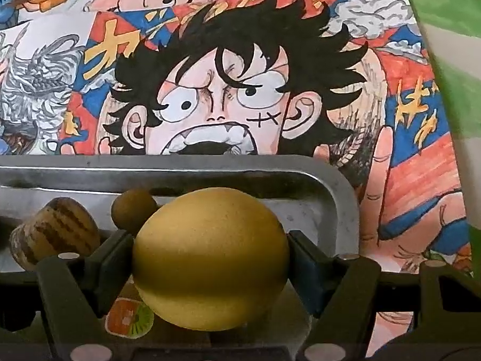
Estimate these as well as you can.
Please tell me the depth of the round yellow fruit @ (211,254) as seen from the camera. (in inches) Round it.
Roughly 5 inches.
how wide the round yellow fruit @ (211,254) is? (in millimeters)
50 millimeters
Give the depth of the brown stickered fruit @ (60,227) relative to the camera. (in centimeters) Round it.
That's 20 centimeters.
